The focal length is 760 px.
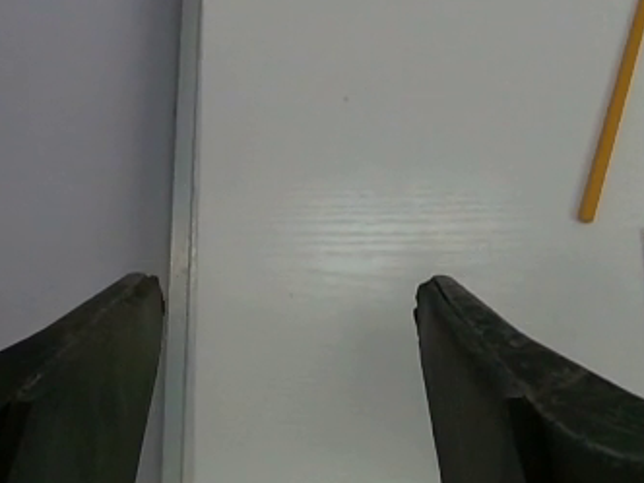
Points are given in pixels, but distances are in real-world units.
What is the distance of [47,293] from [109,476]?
0.987 ft

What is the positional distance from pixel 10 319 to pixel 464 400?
348 mm

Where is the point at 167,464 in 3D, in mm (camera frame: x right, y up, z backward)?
(-78, -112, -390)

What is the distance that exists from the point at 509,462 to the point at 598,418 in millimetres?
11

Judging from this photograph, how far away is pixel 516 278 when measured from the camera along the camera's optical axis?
1.200 feet

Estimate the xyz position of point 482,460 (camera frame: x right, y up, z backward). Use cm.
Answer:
(2.0, -2.7, -9.5)

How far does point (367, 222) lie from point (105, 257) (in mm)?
136

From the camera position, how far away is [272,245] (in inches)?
15.02

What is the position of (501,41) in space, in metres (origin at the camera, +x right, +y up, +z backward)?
(0.089, 0.099, -0.371)

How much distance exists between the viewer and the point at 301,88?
38.3cm

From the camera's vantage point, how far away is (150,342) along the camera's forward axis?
0.145 metres

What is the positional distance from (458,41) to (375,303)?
0.447 feet

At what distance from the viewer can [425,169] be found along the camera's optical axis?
0.373m

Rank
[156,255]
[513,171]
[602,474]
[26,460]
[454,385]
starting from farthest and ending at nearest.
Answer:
1. [156,255]
2. [513,171]
3. [454,385]
4. [26,460]
5. [602,474]

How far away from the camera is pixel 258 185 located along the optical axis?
383mm

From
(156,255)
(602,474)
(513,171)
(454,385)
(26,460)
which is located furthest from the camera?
(156,255)

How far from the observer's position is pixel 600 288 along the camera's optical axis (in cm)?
36.1

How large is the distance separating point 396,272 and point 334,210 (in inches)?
1.70

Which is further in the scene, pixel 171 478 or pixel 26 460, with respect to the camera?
pixel 171 478

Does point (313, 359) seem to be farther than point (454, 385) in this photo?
Yes

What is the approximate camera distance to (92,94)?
39.6 cm

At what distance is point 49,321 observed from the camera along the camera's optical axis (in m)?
0.398
